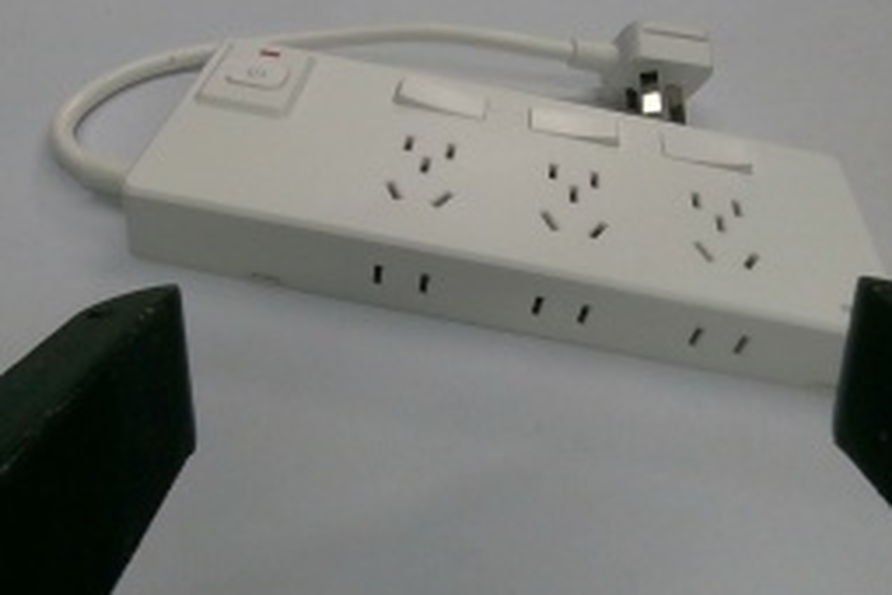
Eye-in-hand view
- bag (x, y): not found
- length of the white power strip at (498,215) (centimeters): 25.5
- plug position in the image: (652,61)
